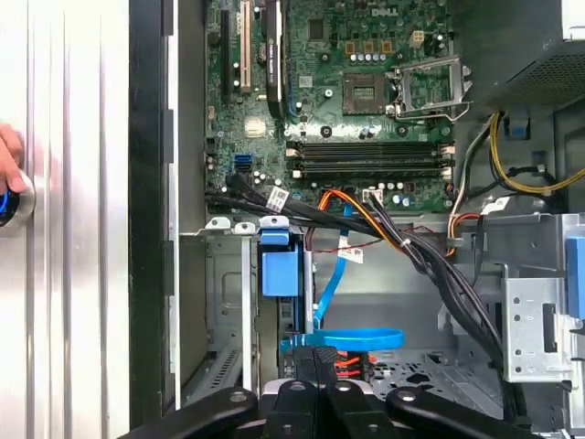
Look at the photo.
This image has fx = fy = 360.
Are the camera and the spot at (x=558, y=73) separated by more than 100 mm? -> Yes
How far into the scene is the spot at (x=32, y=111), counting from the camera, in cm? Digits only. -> 38.8
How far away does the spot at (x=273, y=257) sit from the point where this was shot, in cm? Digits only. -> 21.9
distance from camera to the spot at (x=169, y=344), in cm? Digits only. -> 20.8
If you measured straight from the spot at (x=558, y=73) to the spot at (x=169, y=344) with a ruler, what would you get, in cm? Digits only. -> 32.8
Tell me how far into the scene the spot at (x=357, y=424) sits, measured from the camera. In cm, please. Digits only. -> 9.4
